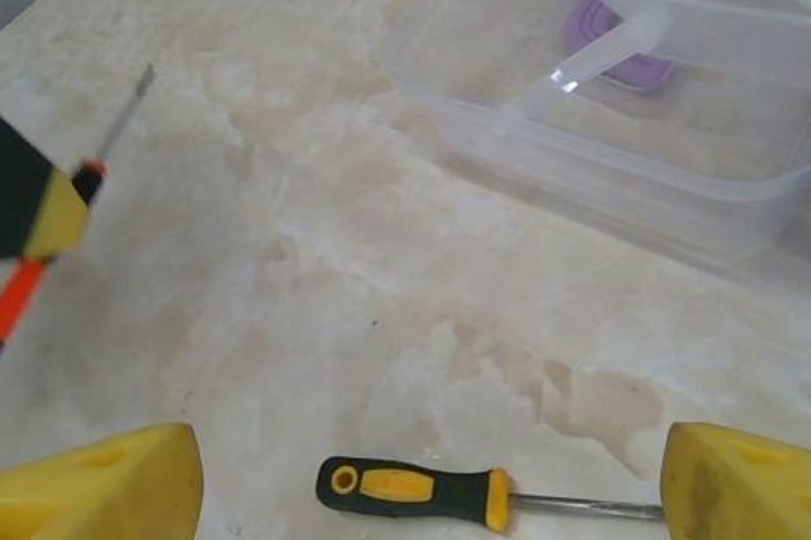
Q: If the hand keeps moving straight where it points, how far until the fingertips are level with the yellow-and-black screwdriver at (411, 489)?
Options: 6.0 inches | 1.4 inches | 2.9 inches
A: 2.9 inches
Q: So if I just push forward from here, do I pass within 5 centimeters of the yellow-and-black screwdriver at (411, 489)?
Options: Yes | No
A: No
